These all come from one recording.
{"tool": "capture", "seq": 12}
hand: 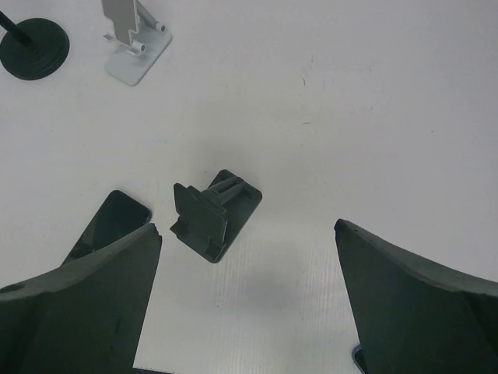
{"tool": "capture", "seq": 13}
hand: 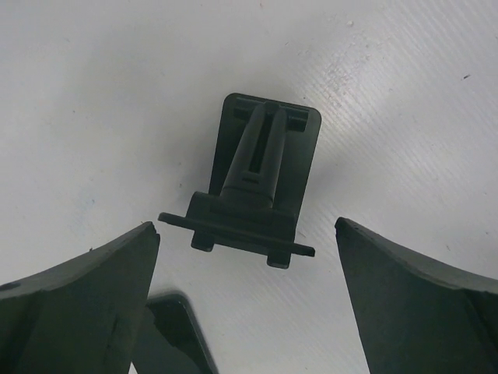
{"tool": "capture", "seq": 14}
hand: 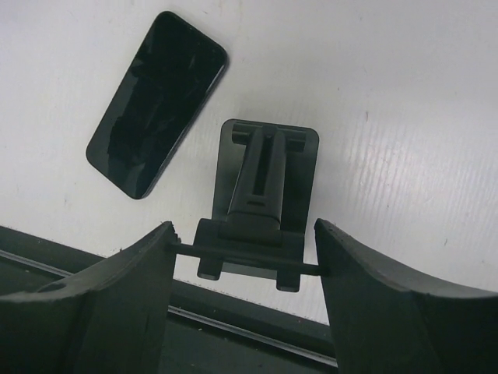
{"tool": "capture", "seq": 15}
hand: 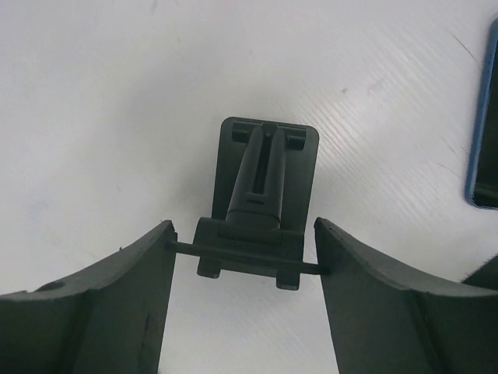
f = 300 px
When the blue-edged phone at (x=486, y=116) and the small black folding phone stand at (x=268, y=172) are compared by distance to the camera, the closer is the small black folding phone stand.
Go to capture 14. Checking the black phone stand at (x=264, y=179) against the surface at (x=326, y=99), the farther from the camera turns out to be the surface at (x=326, y=99).
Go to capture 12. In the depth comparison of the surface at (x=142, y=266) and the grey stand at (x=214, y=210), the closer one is the surface at (x=142, y=266).
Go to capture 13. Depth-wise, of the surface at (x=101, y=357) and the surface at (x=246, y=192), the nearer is the surface at (x=101, y=357).
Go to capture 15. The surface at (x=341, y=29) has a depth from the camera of 9.4 inches.
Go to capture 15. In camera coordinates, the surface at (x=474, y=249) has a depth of 9.6 inches.
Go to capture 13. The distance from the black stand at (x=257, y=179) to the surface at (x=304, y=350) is 7.2 inches.
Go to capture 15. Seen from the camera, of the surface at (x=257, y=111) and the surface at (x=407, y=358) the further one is the surface at (x=257, y=111).
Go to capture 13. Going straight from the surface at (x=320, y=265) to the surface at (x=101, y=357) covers 7.0 inches.
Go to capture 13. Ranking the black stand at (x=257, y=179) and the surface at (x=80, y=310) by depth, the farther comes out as the black stand at (x=257, y=179).
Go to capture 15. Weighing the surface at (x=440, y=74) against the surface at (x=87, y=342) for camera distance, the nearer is the surface at (x=87, y=342).
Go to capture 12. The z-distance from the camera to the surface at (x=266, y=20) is 19.3 inches.
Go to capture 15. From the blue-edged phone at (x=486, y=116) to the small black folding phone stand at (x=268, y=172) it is 7.4 inches.
